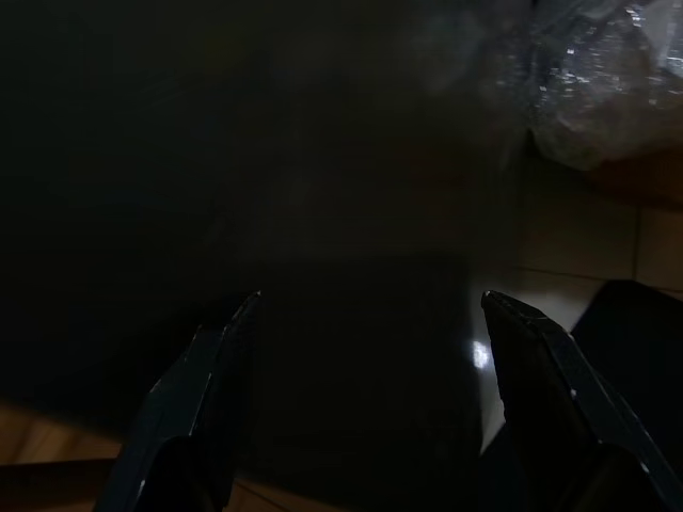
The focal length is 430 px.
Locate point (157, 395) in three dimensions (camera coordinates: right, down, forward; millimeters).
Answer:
(-33, 24, 74)

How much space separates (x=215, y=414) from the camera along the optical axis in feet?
0.241

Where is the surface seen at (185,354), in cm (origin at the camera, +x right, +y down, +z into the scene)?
(-3.1, 1.9, 8.0)

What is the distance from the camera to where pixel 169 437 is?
0.064 metres

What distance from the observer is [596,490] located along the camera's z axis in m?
0.066

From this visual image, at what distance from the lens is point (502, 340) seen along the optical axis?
98mm

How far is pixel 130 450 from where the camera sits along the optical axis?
0.064 metres

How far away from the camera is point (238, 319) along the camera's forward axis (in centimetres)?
8.8

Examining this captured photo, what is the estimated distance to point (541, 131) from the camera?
0.567m

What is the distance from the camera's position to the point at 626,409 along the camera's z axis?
0.067m

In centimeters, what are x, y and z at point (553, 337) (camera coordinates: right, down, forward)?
(4.0, 1.5, 8.1)

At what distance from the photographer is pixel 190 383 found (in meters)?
0.072
